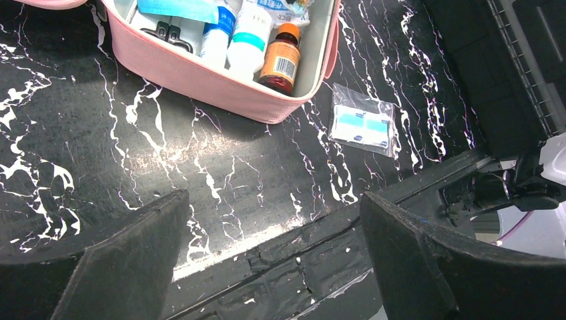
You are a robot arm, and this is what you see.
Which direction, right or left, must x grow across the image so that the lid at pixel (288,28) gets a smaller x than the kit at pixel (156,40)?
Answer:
left
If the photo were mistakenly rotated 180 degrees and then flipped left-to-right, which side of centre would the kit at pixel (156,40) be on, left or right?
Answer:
left
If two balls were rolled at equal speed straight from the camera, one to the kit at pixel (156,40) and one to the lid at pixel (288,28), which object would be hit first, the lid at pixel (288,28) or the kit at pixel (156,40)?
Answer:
the kit
